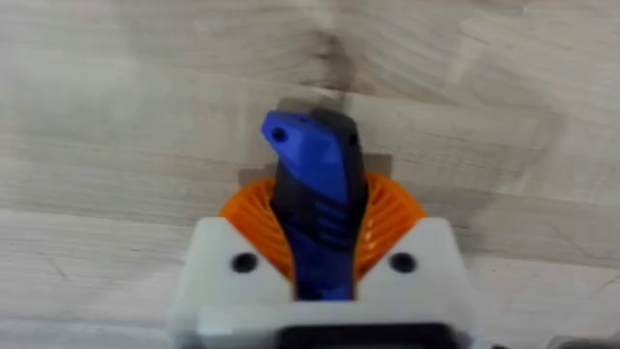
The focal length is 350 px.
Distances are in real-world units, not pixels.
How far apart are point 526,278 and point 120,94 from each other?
0.881 ft

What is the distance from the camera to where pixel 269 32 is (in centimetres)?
16.9

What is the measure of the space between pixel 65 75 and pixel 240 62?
0.087 m

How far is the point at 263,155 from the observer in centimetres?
19.4

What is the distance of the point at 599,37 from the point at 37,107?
0.283m

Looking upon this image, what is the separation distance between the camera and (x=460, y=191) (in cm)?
20.6

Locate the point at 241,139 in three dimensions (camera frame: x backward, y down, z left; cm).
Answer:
(-19.0, -1.6, 3.9)

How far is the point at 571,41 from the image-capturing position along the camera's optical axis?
0.174m

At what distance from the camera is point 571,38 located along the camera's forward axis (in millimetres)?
174

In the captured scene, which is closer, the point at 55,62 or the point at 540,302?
the point at 55,62

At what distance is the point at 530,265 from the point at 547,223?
3.2 centimetres

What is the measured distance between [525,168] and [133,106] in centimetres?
21.6

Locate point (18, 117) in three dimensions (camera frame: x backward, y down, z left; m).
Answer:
(-0.182, -0.027, 0.152)

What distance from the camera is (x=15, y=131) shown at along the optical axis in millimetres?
185

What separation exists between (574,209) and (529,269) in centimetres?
4.7

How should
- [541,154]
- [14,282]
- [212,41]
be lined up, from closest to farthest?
[212,41] → [541,154] → [14,282]

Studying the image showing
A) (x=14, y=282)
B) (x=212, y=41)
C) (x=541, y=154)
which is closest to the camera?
(x=212, y=41)

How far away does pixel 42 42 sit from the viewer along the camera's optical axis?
0.168 m

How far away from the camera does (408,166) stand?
0.199 m

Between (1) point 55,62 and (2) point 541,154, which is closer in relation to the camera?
(1) point 55,62

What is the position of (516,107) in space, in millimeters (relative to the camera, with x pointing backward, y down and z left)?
(-187, -33, -107)

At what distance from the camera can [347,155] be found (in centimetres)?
17.3

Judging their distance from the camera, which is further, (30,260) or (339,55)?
(30,260)
